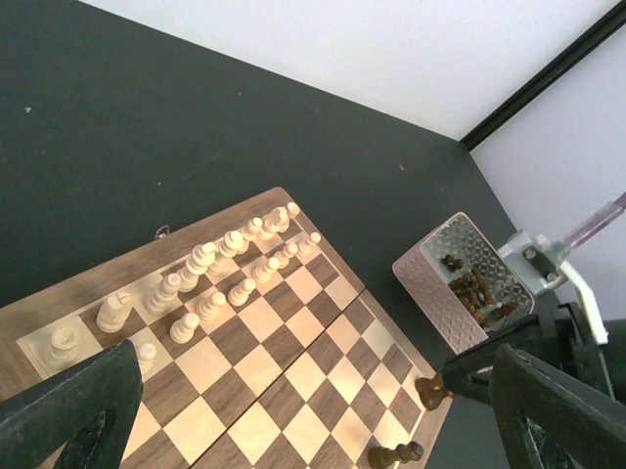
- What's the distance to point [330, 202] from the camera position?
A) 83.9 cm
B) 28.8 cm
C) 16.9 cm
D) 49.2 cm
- D)
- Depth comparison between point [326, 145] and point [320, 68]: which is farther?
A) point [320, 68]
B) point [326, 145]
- A)
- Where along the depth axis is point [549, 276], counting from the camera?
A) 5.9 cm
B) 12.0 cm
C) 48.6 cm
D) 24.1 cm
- D)
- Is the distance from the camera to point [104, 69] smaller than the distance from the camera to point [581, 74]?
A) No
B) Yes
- B)
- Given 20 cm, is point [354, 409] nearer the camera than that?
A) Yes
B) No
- B)
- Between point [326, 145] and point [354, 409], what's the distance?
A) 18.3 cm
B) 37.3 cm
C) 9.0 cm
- B)
